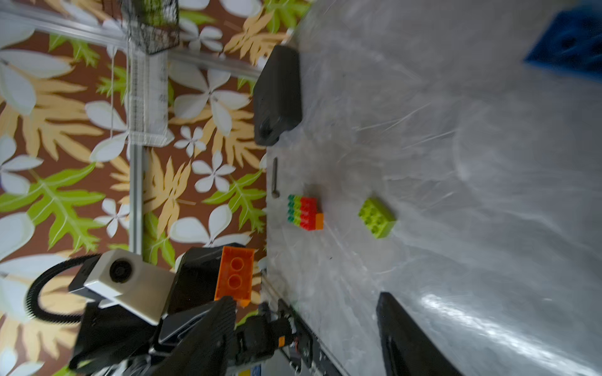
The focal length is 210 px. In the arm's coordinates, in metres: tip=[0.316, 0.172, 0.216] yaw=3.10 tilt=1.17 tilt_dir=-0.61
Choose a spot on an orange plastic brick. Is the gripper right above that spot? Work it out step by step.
Orange plastic brick: at (235, 277)
Where the gripper would land: (511, 256)
Gap right in the image ≈ -0.104 m
Gap up in the image ≈ -0.017 m
Image right, in the arm's axes = (cos(yaw), sin(yaw)) = (cos(3.10), sin(3.10)) = (-0.999, 0.042)
Image up, in the arm's axes = (-sin(yaw), cos(yaw)) = (-0.042, -0.999)
Move = gap right × image right + gap up × image up = -0.104 × (-0.999, 0.042) + (-0.017) × (-0.042, -0.999) = (0.105, 0.013) m
Goal = tip + move = (0.316, 0.172) + (0.105, 0.013) = (0.421, 0.185) m
Distance to move = √(0.105² + 0.013²) = 0.106 m
Lined up (within 0.02 m)? 0.106 ≥ 0.02, so no
